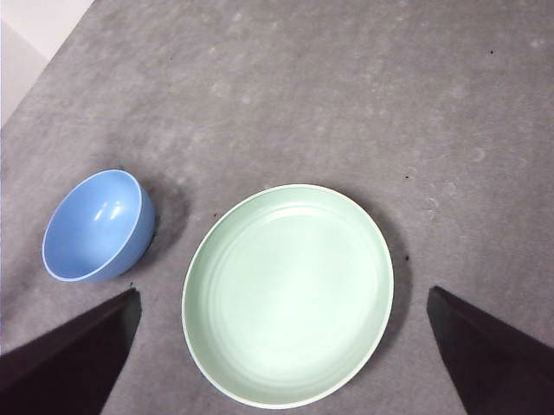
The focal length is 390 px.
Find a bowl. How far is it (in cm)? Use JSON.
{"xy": [98, 225], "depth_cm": 48.7}
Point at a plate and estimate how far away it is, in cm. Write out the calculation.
Position in the image: (287, 295)
Opposite edges: (195, 250), (379, 343)
Size in pixels = √((379 - 195)² + (343 - 250)²) = 206 px
True size ≈ 19.0 cm
Distance from the camera = focal length · true size / size in pixels = 390 · 19.0 / 206 = 36.0 cm
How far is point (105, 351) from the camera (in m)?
0.102
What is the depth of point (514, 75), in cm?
38.0
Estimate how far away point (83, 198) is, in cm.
48.2
